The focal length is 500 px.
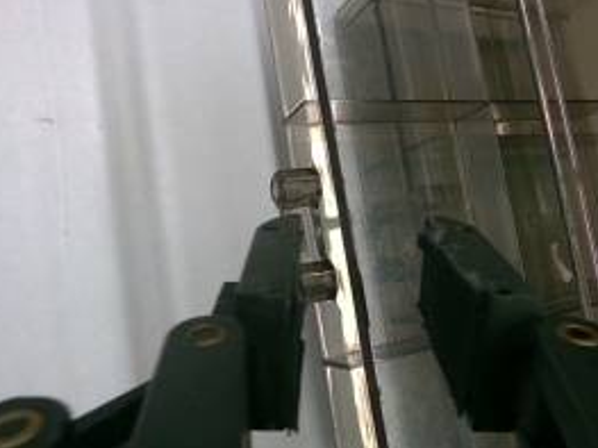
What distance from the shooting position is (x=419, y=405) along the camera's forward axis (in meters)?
0.21

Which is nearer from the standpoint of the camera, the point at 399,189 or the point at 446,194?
the point at 446,194

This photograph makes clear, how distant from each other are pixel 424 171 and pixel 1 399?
168 mm

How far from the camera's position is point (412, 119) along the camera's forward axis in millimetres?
195

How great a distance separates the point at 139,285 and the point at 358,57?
0.14 meters

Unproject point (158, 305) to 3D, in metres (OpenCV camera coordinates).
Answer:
(-0.053, 0.031, 0.190)

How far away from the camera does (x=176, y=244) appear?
197 millimetres

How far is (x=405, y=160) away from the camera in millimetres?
201

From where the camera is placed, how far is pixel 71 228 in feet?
0.60

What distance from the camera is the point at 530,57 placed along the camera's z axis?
0.15 metres

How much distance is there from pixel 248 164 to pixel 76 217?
0.07m

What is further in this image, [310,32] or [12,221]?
[12,221]

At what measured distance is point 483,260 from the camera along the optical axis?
0.279ft

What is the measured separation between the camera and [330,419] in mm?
210

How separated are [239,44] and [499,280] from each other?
0.593 feet

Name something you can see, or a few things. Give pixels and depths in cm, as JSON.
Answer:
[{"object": "latch knobs", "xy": [296, 187], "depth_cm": 10.9}]

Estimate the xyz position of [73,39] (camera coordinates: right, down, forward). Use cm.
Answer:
(-8.7, -7.1, 19.5)

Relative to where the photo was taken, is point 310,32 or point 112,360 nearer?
point 310,32
